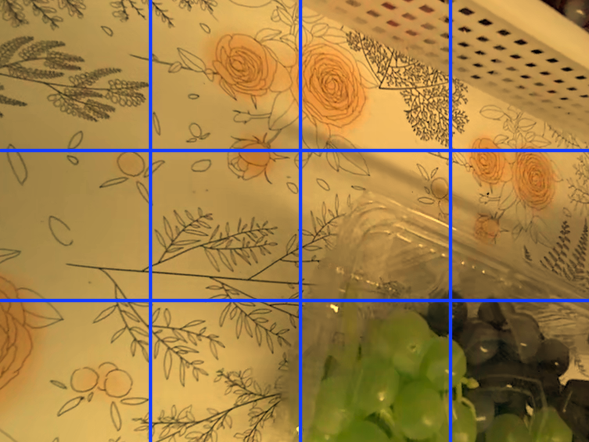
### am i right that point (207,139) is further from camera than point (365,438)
Yep.

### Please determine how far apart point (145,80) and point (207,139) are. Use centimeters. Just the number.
3.1

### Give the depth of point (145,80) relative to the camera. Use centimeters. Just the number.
23.4

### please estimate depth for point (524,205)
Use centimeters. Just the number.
31.0

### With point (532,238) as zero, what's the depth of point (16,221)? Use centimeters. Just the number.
-10.0

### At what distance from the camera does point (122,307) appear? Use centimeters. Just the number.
21.5

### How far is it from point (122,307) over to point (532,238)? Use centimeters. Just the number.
23.0

